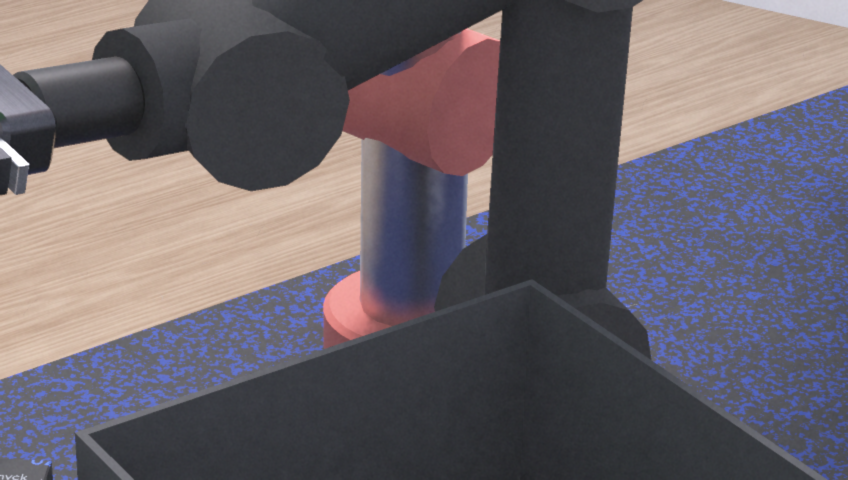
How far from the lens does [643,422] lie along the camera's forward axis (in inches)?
42.64

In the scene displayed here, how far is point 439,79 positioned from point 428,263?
0.142 m

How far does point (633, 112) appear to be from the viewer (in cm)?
342.0

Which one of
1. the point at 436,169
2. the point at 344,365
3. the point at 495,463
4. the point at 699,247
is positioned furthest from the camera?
the point at 699,247

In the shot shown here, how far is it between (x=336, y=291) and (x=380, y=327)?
0.055 m

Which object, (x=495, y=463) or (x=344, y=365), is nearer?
(x=344, y=365)

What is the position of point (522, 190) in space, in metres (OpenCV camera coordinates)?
(0.052, -0.026, 1.187)

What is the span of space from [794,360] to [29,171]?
24.50 inches

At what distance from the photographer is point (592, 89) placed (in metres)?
1.157

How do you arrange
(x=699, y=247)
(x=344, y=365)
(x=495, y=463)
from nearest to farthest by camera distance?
(x=344, y=365) < (x=495, y=463) < (x=699, y=247)

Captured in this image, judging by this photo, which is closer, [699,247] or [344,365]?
[344,365]

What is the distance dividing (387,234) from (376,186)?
0.108 feet

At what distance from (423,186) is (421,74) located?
0.275 ft

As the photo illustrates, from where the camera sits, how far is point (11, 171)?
1.041 meters

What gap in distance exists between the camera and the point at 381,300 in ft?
4.765

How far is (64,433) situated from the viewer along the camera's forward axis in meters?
1.400

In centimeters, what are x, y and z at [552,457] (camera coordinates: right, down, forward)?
(6.7, 11.3, 115.8)

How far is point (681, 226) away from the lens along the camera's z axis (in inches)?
65.51

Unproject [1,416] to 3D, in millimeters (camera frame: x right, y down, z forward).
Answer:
(-268, 112, 1416)

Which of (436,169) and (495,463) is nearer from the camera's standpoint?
(495,463)

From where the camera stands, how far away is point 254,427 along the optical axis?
3.485 ft

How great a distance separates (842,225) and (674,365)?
0.252m

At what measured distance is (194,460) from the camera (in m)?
1.048
